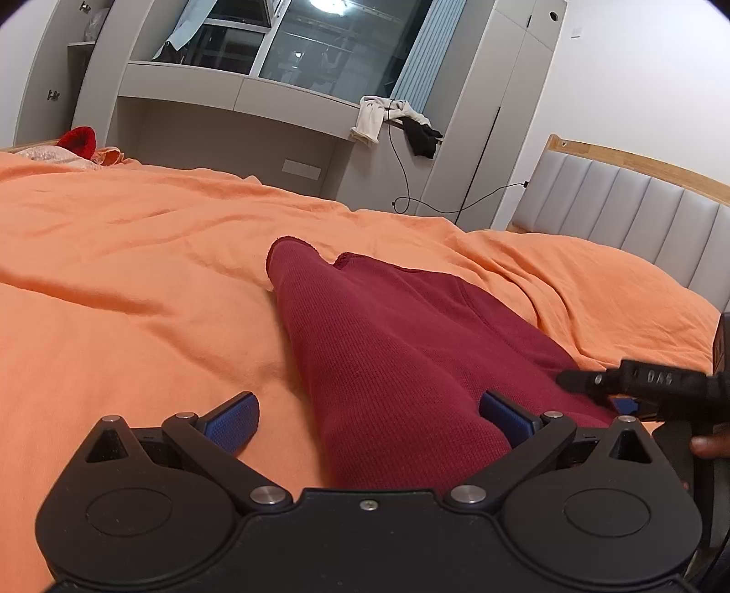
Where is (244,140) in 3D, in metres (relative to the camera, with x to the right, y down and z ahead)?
(-0.812, -1.122, 1.860)

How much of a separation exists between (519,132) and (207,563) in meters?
2.341

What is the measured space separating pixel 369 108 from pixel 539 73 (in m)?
1.243

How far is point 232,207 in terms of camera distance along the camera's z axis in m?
0.353

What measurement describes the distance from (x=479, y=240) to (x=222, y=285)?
584mm

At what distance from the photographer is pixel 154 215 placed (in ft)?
0.952

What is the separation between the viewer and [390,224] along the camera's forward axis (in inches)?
23.02

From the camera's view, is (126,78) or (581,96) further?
(581,96)

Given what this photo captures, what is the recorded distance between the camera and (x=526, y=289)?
42.4 centimetres

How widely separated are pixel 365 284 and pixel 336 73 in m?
2.604

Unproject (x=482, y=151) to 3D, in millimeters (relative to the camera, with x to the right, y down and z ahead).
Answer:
(664, -996, 1807)

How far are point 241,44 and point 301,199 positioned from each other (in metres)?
2.219

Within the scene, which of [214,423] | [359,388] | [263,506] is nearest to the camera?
[263,506]

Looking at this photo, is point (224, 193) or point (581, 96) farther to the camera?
point (581, 96)

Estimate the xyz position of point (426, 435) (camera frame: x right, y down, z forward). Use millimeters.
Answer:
(18, 38, 104)

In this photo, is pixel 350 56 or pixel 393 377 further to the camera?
pixel 350 56

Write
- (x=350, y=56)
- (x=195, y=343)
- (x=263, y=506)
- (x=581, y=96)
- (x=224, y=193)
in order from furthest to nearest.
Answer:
(x=350, y=56), (x=581, y=96), (x=224, y=193), (x=195, y=343), (x=263, y=506)

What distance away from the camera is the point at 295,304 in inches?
6.94

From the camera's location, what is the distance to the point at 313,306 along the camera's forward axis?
0.550ft

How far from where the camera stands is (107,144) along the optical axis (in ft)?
4.049

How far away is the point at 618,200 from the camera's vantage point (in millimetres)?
1010

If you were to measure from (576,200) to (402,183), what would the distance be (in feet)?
3.090

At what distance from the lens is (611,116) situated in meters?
1.206
